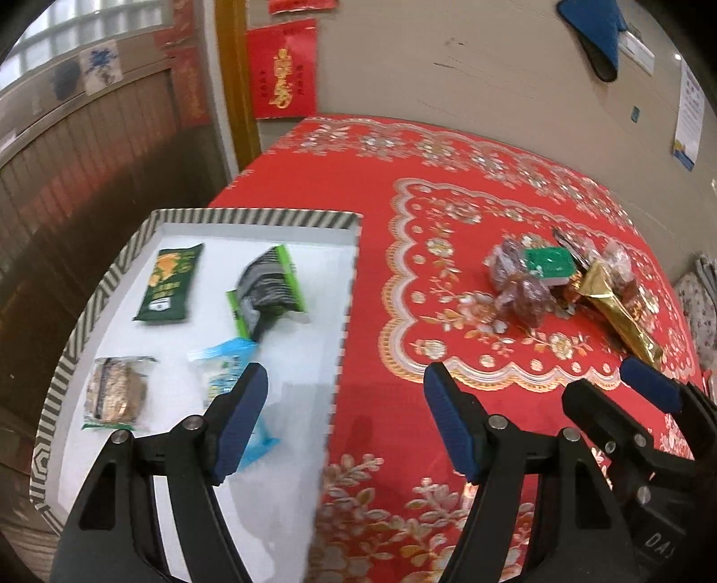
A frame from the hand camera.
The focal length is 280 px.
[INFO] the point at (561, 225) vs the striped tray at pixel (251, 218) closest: the striped tray at pixel (251, 218)
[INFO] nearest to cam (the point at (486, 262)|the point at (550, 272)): the point at (550, 272)
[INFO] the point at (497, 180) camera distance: 0.373 meters
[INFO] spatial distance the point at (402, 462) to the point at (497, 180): 0.424 meters
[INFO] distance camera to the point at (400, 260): 0.249 meters
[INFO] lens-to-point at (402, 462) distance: 0.144 meters
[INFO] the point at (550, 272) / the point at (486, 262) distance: 0.068 meters
